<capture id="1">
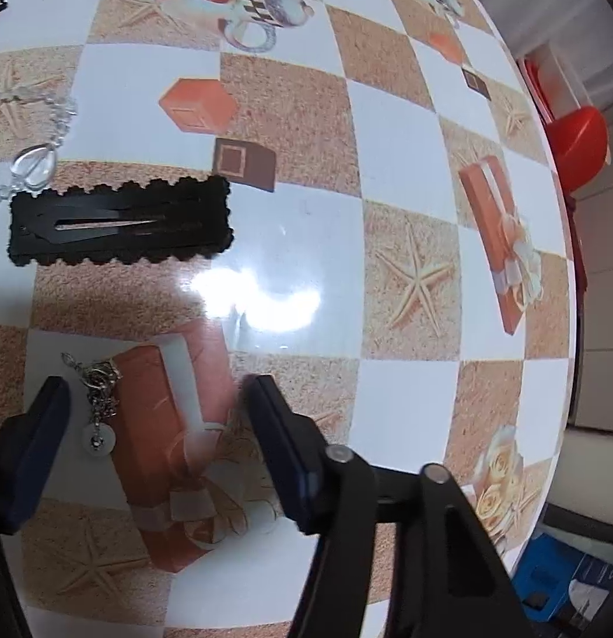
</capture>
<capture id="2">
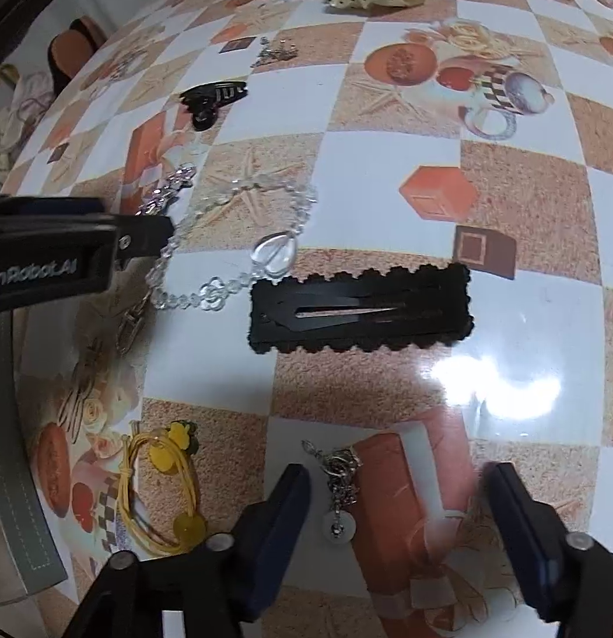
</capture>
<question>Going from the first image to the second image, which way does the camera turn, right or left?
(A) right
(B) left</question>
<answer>B</answer>
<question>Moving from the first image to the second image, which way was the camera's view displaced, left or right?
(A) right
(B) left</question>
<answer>B</answer>
